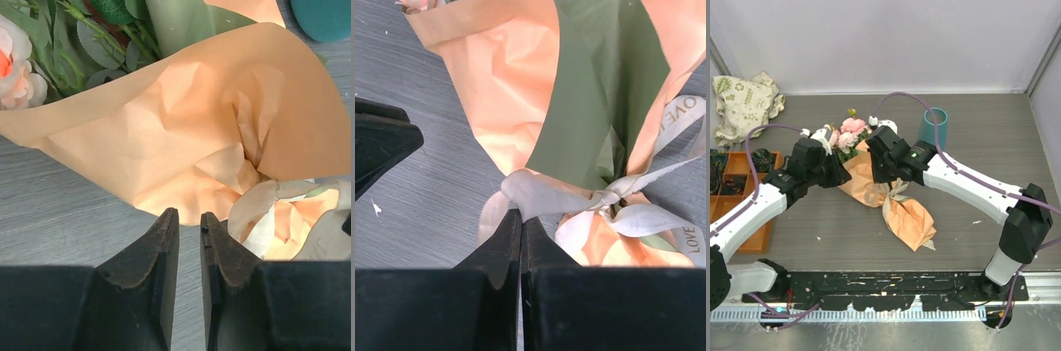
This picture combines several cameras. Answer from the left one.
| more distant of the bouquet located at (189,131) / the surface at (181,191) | surface at (181,191) |
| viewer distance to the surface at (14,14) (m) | 0.175 |
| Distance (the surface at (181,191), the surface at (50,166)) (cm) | 10.1 |
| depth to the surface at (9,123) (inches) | 7.2 |
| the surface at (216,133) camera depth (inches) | 8.6 |
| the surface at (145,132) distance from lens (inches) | 7.7 |
